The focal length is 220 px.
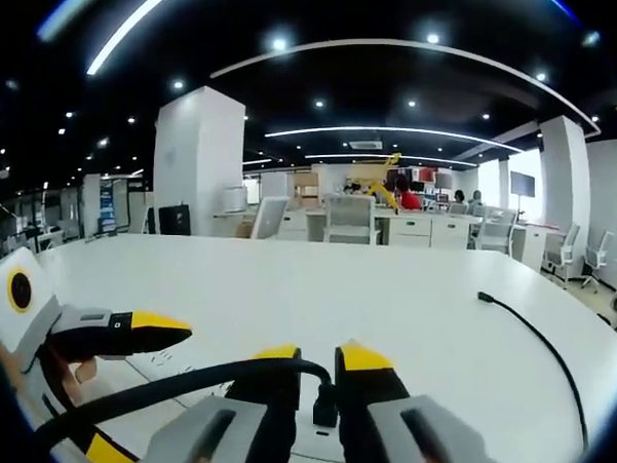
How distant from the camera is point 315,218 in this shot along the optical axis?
227.8cm

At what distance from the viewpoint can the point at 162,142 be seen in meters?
2.480

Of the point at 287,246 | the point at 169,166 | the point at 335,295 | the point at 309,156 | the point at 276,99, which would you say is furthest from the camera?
the point at 309,156

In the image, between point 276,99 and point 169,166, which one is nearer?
point 169,166

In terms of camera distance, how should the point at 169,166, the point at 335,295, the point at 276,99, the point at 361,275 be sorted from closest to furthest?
the point at 335,295, the point at 361,275, the point at 169,166, the point at 276,99

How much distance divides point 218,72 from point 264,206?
7.831 ft

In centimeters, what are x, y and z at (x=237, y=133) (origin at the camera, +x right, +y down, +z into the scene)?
(-113.0, -155.7, 308.0)

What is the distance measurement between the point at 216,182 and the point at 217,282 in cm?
272.6

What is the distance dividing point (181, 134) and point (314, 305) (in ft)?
10.020

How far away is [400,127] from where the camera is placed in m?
4.361

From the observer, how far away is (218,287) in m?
0.359

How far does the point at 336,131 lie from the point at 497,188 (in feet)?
15.576

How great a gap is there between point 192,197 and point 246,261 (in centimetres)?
238.9

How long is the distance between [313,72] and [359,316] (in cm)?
351.3

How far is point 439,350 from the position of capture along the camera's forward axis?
0.176 m

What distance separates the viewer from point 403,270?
0.439 m

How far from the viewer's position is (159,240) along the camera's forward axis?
810mm

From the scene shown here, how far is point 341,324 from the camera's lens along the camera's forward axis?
0.819 ft

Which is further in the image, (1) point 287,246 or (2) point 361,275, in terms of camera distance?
(1) point 287,246

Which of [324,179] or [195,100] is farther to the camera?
[324,179]

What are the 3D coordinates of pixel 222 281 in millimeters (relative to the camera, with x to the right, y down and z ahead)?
(-168, 96, 390)

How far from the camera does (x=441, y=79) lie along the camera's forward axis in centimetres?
224.8

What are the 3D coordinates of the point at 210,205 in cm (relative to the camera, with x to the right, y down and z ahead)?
(-130.4, -35.1, 268.8)
